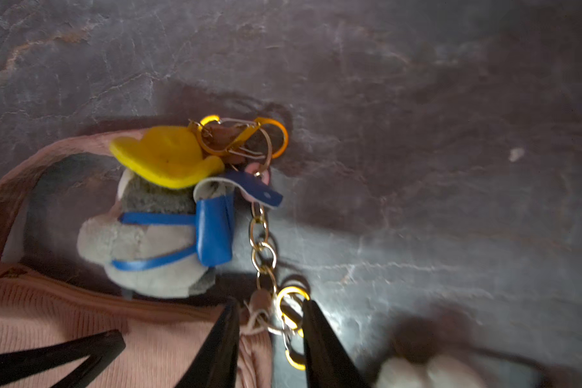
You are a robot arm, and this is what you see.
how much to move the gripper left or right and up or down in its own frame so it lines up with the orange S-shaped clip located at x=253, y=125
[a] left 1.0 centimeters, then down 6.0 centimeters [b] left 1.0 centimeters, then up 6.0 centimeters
b
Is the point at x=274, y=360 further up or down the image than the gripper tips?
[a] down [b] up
a
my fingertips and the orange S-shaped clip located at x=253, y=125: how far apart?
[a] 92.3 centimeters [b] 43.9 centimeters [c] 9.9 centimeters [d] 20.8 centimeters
c
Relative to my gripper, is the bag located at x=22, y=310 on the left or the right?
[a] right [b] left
b
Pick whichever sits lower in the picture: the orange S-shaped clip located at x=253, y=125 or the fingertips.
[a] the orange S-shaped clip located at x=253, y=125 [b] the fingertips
b
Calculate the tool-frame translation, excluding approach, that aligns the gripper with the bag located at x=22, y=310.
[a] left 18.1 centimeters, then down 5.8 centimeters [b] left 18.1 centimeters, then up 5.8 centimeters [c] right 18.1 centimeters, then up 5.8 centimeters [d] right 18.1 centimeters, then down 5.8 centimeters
a
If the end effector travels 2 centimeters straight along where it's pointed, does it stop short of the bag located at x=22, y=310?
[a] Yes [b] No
a
